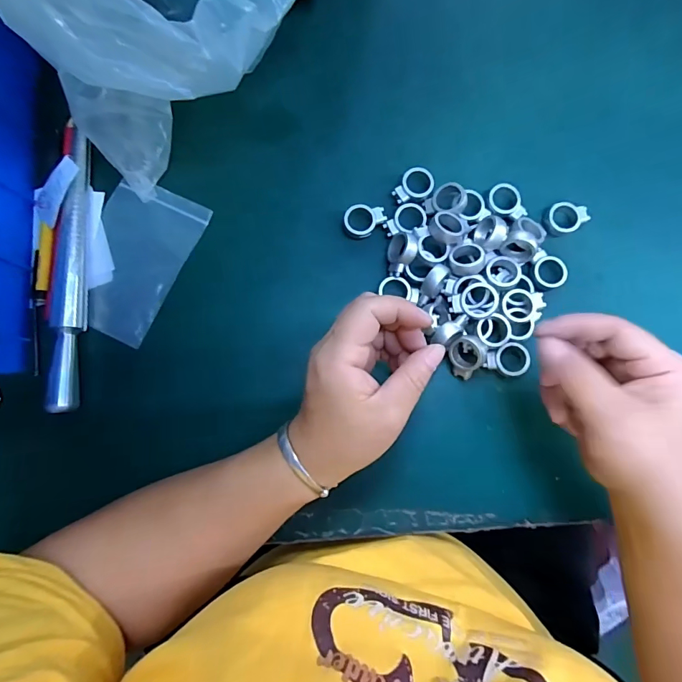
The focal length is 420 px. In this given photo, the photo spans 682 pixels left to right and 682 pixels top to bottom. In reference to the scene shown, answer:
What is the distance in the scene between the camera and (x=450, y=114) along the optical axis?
0.355 meters

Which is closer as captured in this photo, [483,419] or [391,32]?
[483,419]

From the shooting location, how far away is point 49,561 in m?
0.219

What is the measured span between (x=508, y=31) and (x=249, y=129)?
0.251 metres

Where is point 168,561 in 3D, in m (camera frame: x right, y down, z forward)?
(-0.097, 0.124, 0.233)

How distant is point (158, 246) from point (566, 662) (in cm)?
36.9

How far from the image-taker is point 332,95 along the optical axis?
1.154 ft

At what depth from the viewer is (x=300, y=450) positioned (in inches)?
9.82

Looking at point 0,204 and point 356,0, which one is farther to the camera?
point 356,0

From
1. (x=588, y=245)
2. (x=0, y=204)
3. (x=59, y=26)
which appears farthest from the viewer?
(x=588, y=245)

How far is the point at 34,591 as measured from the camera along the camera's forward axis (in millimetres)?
199

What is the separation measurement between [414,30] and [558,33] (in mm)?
131

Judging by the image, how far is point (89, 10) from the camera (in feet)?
0.678

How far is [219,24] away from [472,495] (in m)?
0.358

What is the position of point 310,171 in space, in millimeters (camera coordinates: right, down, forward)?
(-25, -140, 341)

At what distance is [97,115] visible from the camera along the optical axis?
1.012ft

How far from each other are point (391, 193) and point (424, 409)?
6.89 inches

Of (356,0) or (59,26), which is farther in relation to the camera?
(356,0)

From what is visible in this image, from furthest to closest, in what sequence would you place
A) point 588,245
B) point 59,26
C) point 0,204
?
point 588,245, point 0,204, point 59,26

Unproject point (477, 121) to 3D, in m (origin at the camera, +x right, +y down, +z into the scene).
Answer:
(0.117, -0.188, 0.355)

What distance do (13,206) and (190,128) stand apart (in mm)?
143

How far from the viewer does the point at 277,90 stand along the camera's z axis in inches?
13.46

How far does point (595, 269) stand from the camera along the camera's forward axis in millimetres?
336
